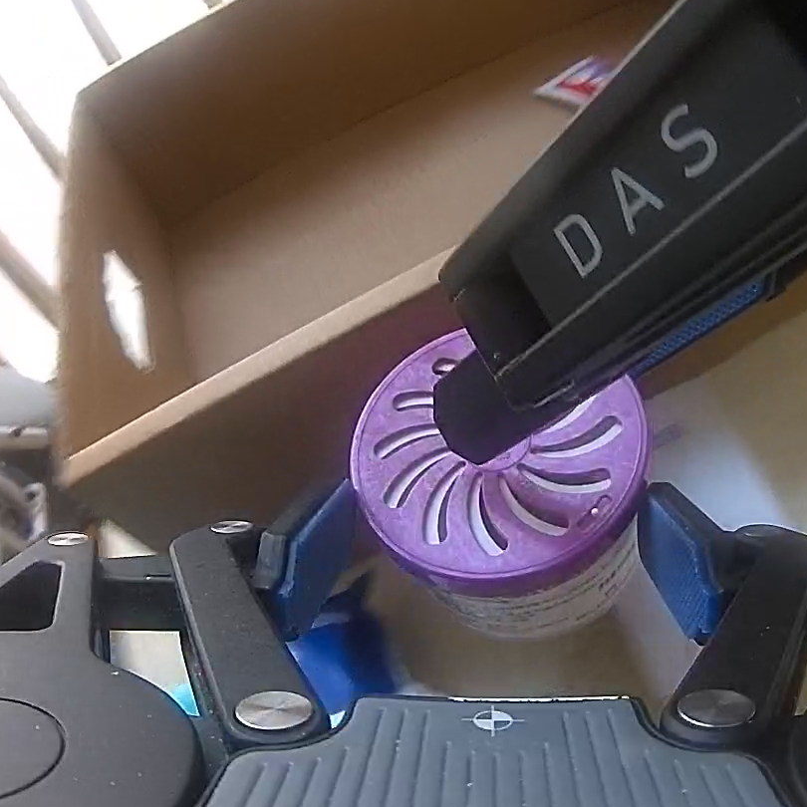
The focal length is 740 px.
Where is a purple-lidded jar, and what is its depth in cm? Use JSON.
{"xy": [524, 542], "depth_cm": 12.0}
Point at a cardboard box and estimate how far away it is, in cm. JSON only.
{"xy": [281, 173], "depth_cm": 43.5}
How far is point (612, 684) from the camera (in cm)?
21.8
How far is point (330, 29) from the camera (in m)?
0.396
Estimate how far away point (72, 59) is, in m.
0.630
